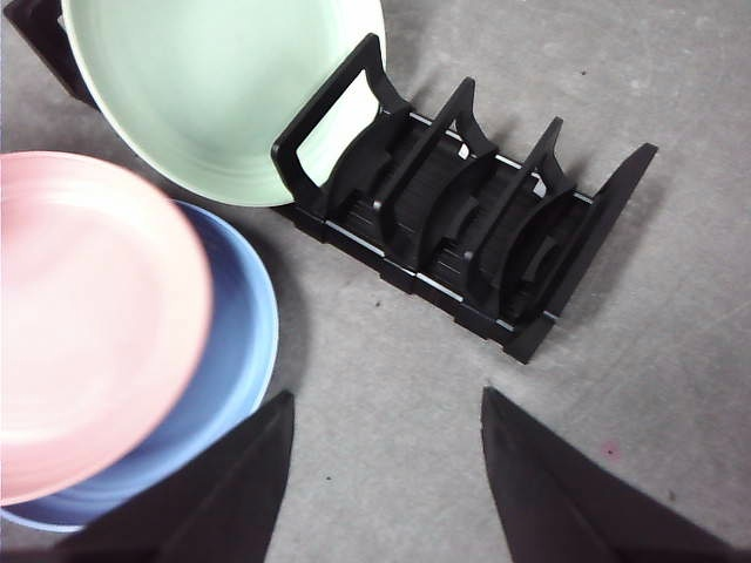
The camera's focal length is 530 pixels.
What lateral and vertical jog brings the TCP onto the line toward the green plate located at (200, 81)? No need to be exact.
left by 4 inches and up by 3 inches
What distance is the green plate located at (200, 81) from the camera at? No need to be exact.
12 inches
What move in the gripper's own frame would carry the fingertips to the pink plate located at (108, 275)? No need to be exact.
left by 7 inches, down by 2 inches and forward by 8 inches
